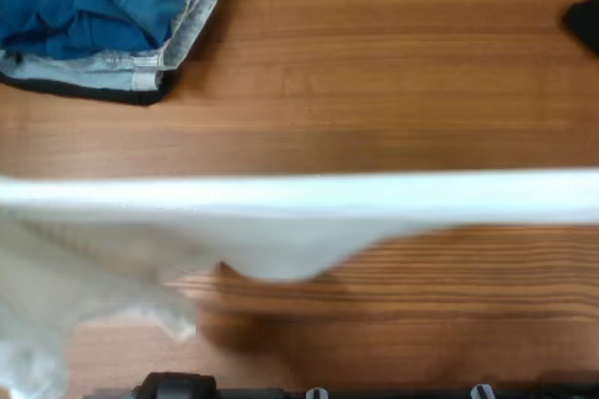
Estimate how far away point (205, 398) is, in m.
0.689
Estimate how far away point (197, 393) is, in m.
0.684
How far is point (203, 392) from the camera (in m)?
0.686
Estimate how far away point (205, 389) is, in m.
0.691
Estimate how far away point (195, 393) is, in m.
0.684
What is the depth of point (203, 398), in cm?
68.4
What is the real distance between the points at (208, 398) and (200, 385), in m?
0.017
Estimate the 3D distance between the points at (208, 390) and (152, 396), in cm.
5.5
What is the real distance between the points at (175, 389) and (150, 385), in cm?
2.8
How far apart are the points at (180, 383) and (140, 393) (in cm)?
3.9
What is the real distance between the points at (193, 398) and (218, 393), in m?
0.040
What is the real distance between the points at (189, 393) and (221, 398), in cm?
5.0
